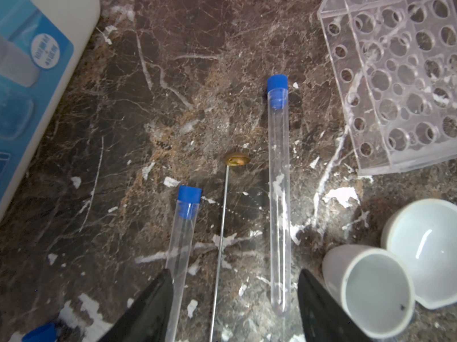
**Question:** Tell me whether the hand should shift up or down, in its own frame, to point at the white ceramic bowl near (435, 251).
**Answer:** down

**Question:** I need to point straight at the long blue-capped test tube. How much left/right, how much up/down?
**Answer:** right: 3.5 centimetres, then up: 0.8 centimetres

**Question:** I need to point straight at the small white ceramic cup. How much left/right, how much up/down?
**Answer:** right: 8.9 centimetres, then down: 3.5 centimetres

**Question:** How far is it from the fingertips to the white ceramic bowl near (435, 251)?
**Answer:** 15.0 centimetres

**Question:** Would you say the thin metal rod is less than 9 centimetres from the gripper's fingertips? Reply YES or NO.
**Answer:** YES

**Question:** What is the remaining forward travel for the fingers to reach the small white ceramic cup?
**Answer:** 1.7 centimetres

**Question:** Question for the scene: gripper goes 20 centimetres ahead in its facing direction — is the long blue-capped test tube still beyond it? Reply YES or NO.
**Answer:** NO

